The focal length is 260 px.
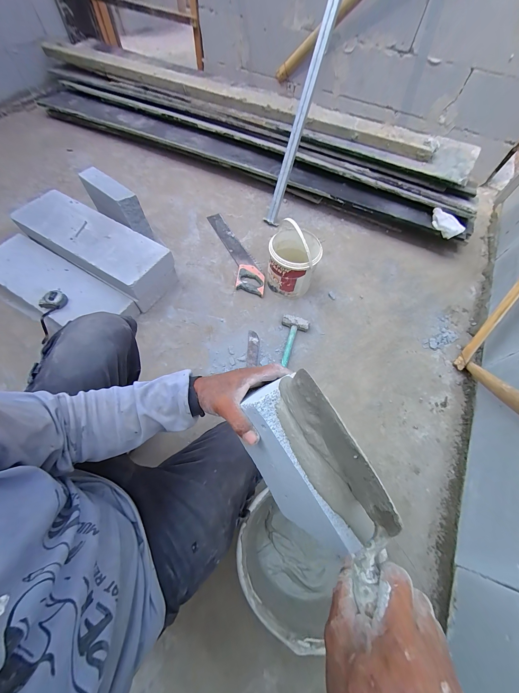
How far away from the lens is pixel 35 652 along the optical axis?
165 mm

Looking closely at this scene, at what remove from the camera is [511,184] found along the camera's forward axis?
1.352 m

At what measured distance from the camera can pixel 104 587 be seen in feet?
0.852

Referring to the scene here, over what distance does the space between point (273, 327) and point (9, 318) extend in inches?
39.30

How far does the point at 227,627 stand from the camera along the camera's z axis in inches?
23.16

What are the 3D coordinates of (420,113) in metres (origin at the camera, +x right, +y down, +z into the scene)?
(0.860, -1.246, 1.368)

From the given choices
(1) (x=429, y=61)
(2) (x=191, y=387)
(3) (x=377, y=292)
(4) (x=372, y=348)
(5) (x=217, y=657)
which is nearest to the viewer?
(2) (x=191, y=387)

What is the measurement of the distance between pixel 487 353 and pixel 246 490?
971 millimetres

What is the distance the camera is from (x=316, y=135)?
46.26 inches

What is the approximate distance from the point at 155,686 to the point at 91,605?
1.852ft

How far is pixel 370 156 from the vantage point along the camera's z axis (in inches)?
45.35

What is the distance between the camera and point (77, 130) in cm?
167.9

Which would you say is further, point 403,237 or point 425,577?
point 403,237

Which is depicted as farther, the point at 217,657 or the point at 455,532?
the point at 455,532

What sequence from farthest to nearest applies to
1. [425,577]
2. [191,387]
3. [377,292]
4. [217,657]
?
[377,292], [425,577], [217,657], [191,387]

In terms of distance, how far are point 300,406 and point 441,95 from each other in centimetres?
188.6

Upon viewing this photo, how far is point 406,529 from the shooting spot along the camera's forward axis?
69.7 centimetres

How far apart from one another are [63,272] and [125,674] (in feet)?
3.657

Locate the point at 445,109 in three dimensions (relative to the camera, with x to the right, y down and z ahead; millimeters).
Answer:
(961, -1222, 1318)

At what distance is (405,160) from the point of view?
3.644 ft

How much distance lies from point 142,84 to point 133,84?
6.8 cm

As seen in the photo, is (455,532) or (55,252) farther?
(55,252)

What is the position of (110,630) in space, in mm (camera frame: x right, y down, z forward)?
(-133, 252, 227)
